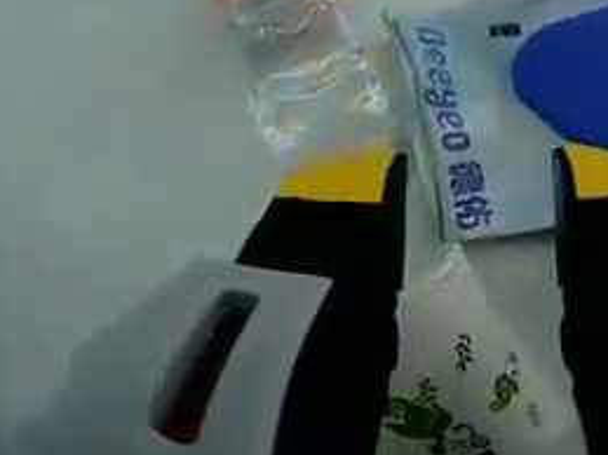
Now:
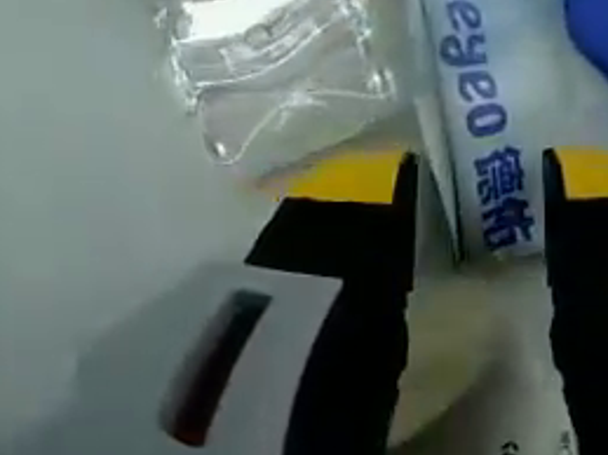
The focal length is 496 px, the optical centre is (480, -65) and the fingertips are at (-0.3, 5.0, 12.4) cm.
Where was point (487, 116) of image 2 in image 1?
[455, 138]
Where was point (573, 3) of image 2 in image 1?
[518, 70]
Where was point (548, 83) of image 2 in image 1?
[498, 120]
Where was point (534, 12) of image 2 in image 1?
[488, 75]
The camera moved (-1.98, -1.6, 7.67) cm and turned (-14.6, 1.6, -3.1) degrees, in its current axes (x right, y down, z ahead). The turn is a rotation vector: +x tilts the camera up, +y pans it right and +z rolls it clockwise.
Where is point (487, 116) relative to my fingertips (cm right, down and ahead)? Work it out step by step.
In image 1: (455, 138)
Lens distortion: too large to triangulate
Estimated depth ~ 12.4 cm
Right of the camera ~ 0.2 cm
Down from the camera ~ 4.8 cm
Offset = (right, down, depth) - fingertips = (0.2, 4.8, 12.4) - (-0.3, 5.0, 12.4) = (0.5, -0.2, 0.0) cm
Between the fingers? yes
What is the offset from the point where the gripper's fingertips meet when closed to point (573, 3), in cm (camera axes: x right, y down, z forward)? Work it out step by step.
In image 1: (518, 70)
Lens distortion: small
Corrected for the turn = (518, 70) rotated by (14.6, -1.6, 3.1) degrees = (499, -58)
Shift in x = 499 - 573 = -74 px
Pixels from centre = 499 - 480 = 19 px
Depth = (focal length * move right - pixels from centre * move ahead) / shift = (496 * (-1.98) - 19 * 7.67) / (-74) = (-982.08 - 145.73) / (-74) = -1127.81 / (-74) = 15.2 cm
Right of the camera = (x - centre x) * depth / focal length = (573 - 480) * 15.2 / 496 = 2.8 cm
Down from the camera = (y - centre y) * depth / focal length = (3 - (-65)) * 15.2 / 496 = 2.1 cm
Offset = (right, down, depth) - fingertips = (2.8, 2.1, 15.2) - (-0.3, 5.0, 12.4) = (3.1, -2.9, 2.8) cm
Between the fingers? no
